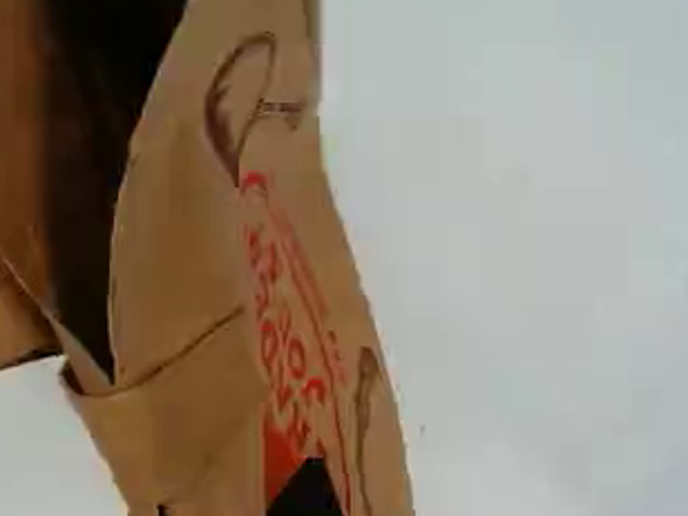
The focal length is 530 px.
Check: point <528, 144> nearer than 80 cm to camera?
Yes
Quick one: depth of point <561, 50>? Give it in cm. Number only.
47.4
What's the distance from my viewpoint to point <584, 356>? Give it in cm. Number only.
50.5
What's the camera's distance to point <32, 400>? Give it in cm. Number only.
36.6
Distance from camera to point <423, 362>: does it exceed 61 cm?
No
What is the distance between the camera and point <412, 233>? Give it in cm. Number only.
44.7
